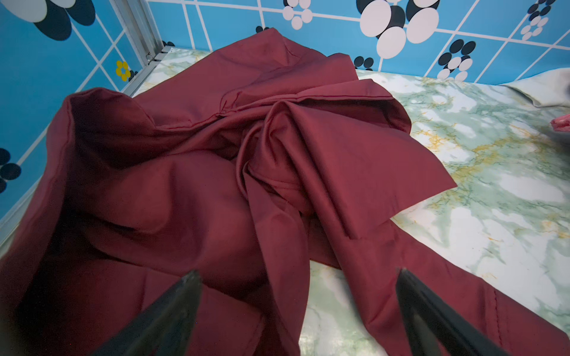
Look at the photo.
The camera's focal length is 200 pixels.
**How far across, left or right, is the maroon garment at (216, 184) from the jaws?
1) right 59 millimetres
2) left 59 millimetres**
2

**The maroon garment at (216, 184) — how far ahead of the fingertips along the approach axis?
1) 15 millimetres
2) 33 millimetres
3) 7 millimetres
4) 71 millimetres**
4

